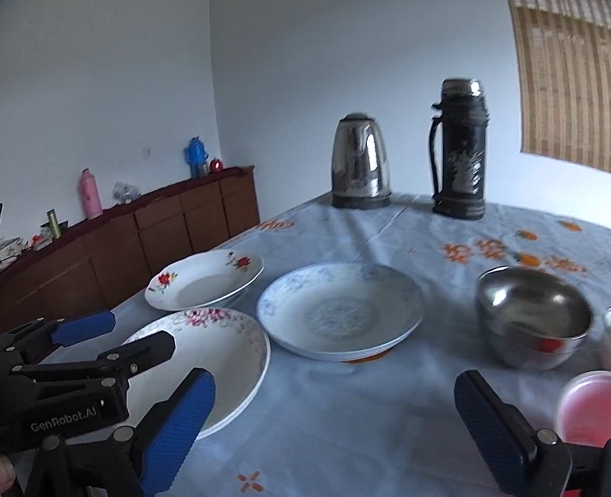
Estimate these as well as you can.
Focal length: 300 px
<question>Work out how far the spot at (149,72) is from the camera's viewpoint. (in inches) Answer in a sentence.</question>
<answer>The camera sees the spot at (149,72) at a depth of 78.0 in.</answer>
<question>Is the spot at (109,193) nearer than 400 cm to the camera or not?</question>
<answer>yes</answer>
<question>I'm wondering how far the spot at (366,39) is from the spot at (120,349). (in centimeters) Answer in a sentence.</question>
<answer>The segment joining the spot at (120,349) and the spot at (366,39) has a length of 220.8 cm.</answer>
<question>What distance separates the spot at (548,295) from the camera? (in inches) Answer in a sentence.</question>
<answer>The z-distance from the camera to the spot at (548,295) is 9.0 in.</answer>
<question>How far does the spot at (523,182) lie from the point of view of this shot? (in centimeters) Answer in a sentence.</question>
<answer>In camera coordinates, the spot at (523,182) has a depth of 146.8 cm.</answer>
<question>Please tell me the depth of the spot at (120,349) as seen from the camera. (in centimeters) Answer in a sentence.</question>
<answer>From the viewpoint of this photo, the spot at (120,349) is 13.8 cm away.</answer>
